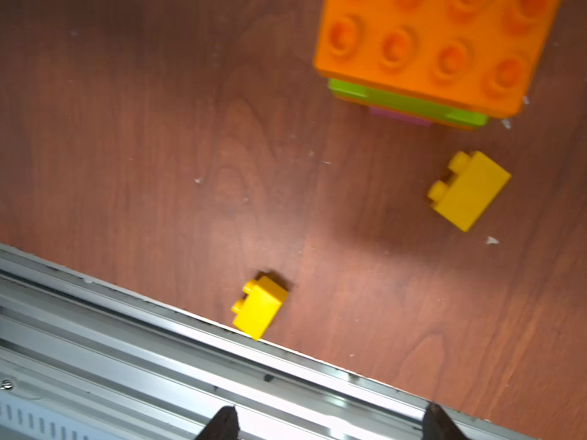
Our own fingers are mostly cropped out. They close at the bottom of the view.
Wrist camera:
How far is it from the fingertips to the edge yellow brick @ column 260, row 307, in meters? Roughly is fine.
That's about 0.10 m.
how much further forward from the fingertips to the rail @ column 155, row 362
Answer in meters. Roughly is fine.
0.10 m ahead.
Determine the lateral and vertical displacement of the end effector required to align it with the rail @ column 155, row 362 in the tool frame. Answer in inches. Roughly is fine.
Move 5 in to the left and 3 in down.
